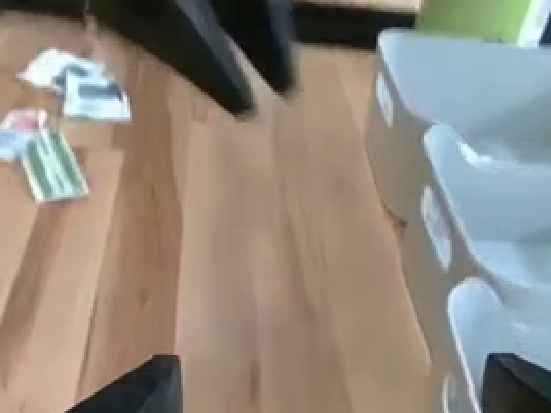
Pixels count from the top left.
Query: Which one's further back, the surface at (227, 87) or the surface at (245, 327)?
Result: My answer is the surface at (245, 327).
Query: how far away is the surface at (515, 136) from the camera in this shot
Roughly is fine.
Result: 22 in, roughly.
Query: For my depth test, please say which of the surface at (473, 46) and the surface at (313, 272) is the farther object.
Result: The farther one is the surface at (473, 46).
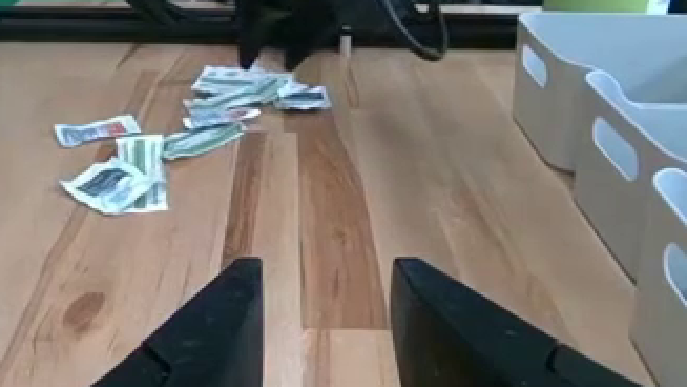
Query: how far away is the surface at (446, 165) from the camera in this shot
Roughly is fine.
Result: 20 in, roughly.
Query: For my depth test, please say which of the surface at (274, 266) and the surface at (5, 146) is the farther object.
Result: The farther one is the surface at (5, 146).
